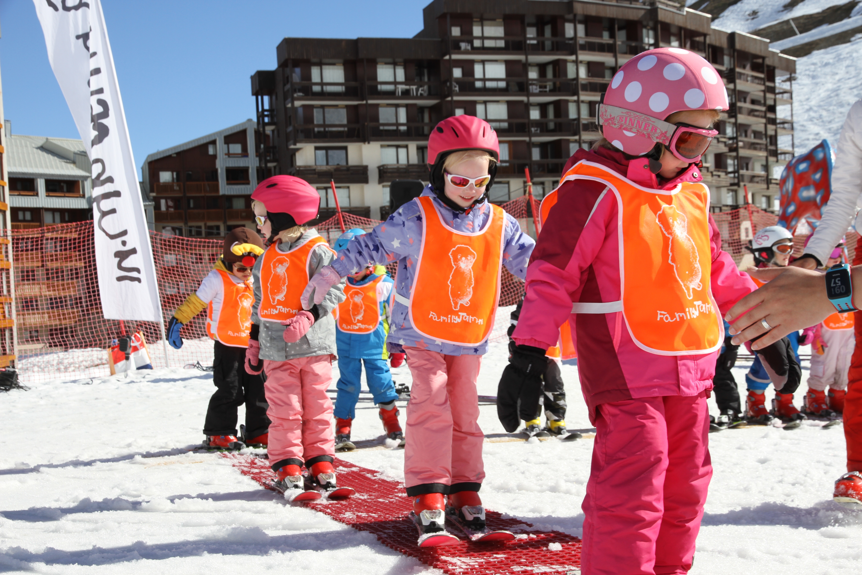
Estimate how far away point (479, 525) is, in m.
2.922
